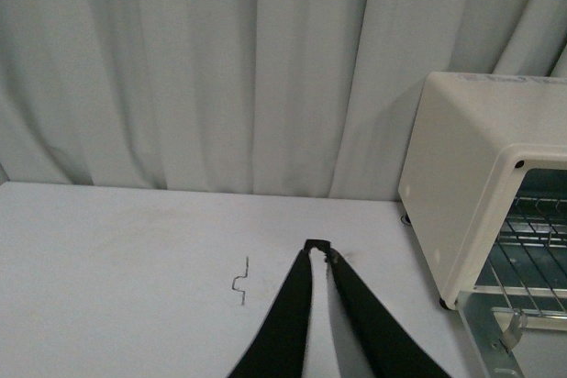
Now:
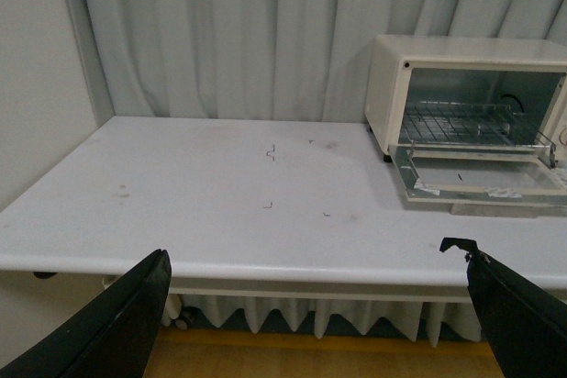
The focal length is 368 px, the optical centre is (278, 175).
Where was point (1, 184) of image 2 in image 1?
out of view
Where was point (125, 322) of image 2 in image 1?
on the gripper
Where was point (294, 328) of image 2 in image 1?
hidden
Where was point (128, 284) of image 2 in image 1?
on the gripper
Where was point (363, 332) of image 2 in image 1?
hidden
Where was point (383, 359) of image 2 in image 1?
hidden
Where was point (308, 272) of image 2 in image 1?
hidden
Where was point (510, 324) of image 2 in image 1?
on the gripper
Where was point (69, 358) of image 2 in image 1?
on the gripper
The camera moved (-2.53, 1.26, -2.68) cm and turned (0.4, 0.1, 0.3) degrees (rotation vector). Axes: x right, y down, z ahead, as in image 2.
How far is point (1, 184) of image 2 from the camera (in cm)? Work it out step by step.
Match in image 1: out of view, so can't triangulate
Estimated depth ≈ 55.2 cm
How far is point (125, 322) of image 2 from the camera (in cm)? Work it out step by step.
Match in image 1: it moves with the camera, so can't triangulate
Estimated depth ≈ 7.8 cm
